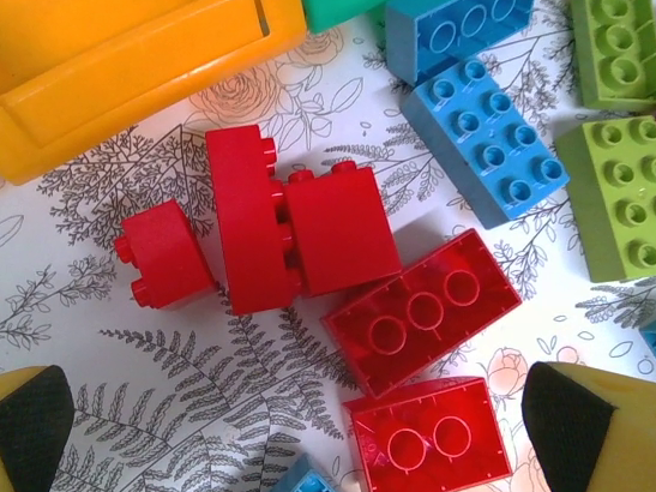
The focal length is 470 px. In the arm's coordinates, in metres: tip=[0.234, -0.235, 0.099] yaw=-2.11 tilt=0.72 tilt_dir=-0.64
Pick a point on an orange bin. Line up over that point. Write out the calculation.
Orange bin: pixel (139, 48)
Where the gripper would land: (275, 365)
Error right in the picture ≈ -0.047 m
Error up in the picture ≈ 0.104 m
Picture right, in the arm's axes = (cos(yaw), sin(yaw)) = (cos(-2.11), sin(-2.11)) = (-0.513, -0.858)
Picture up, in the arm's axes = (-sin(yaw), cos(yaw)) = (0.858, -0.513)
Move = error right · picture right + error up · picture up = -0.047 · (-0.513, -0.858) + 0.104 · (0.858, -0.513) = (0.113, -0.013) m
Goal = tip + move = (0.234, -0.235) + (0.113, -0.013) = (0.347, -0.248) m
Distance to move = √(0.113² + (-0.013)²) = 0.114 m
Lined up to begin with (within 0.02 m)? 0.114 ≥ 0.02, so no
